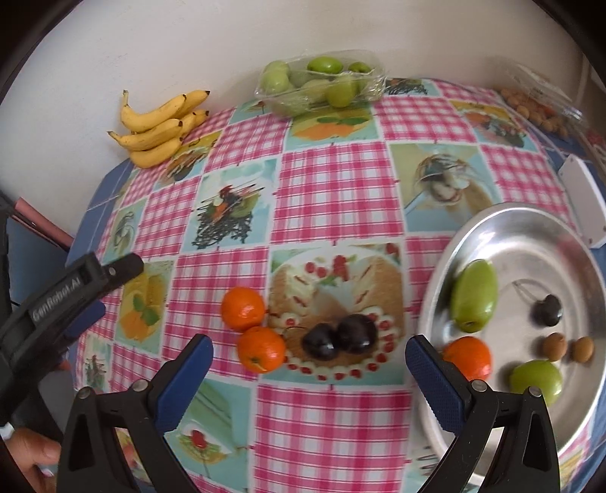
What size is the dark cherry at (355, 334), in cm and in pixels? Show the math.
True size ≈ 2.9 cm
Edges: (336, 334), (377, 334)
Apparent size = 377 - 336 = 41 px
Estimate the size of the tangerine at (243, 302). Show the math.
True size ≈ 3.5 cm
Edges: (243, 286), (243, 331)
Apparent size = 331 - 286 = 45 px
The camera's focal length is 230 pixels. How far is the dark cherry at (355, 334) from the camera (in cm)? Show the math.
Depth = focal length × true size / apparent size = 230 × 2.9 / 41 = 16.3 cm
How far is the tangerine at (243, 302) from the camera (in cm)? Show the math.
Depth = focal length × true size / apparent size = 230 × 3.5 / 45 = 17.9 cm
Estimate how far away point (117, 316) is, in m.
0.254
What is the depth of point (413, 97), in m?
0.260
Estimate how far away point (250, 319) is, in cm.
17.2
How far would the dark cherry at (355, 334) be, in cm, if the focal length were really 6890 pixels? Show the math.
Depth = focal length × true size / apparent size = 6890 × 2.9 / 41 = 487.3 cm
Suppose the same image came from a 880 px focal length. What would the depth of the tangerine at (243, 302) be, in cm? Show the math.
Depth = focal length × true size / apparent size = 880 × 3.5 / 45 = 68.4 cm
